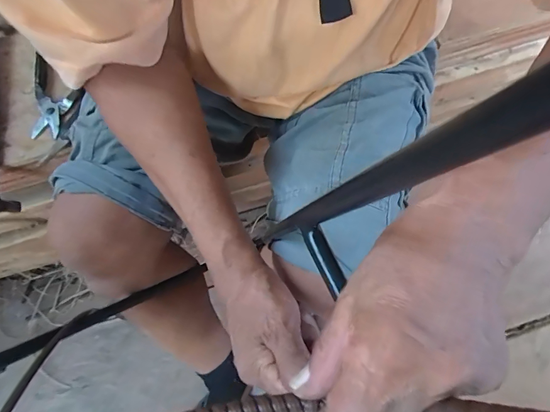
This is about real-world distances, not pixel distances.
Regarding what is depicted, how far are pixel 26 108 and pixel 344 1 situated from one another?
1.548ft

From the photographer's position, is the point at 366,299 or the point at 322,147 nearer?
the point at 366,299

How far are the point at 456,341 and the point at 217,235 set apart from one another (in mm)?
176

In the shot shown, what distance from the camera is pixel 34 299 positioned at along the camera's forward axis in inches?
27.76

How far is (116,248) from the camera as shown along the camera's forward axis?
1.191 feet

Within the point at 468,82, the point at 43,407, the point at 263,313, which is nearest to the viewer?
the point at 263,313

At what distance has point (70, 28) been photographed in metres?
0.256

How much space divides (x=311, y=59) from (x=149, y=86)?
5.61 inches

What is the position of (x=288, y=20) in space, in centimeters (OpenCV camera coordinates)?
(1.1, -15.3, 29.4)

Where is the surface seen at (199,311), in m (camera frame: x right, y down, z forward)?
(-0.104, 0.145, 0.486)

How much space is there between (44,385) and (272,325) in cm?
61.4

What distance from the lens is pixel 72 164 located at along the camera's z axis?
36.3cm

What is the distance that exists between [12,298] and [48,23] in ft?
2.145

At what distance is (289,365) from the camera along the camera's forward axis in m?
0.227

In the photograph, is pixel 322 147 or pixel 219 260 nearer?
pixel 219 260

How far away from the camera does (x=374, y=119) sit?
12.94 inches

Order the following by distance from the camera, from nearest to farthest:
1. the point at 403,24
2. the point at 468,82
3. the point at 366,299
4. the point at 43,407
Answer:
the point at 366,299 < the point at 403,24 < the point at 43,407 < the point at 468,82

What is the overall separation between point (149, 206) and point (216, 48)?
0.173m

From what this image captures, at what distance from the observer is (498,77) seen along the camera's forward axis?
2.258 ft

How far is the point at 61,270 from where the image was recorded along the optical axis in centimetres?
73.5

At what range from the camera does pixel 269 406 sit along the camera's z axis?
0.182 meters

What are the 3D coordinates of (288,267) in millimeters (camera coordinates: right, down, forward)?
(12, 53, 302)

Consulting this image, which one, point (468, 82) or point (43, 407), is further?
point (468, 82)
